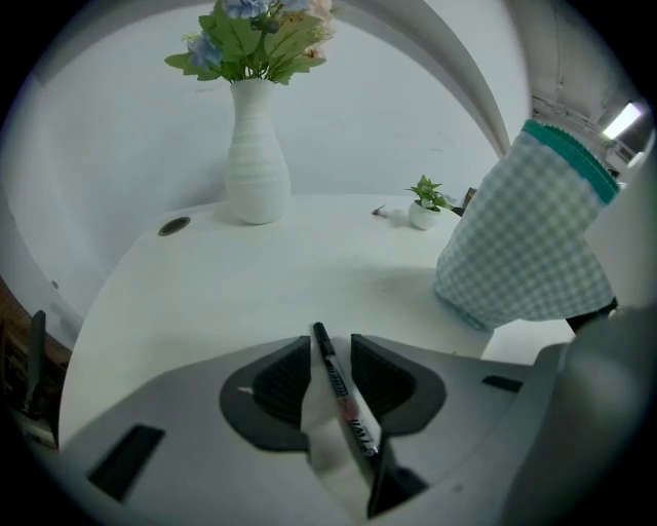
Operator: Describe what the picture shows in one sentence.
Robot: A gripper holds a black-and-white marker over a white table with a tall white vase of flowers, a small potted plant, and a green-and-white checkered fabric item at the right.
Operator: Work out how far the vase at pixel 255,164 is from the camera's viewpoint. Report lengths in millimetres. Format: JSON
Robot: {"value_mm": 171}
Operator: Please tell me the depth of the small potted plant at pixel 425,205 as seen from the camera. Report lengths in millimetres. Format: JSON
Robot: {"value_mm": 228}
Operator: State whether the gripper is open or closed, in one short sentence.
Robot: The gripper is closed around a marker.
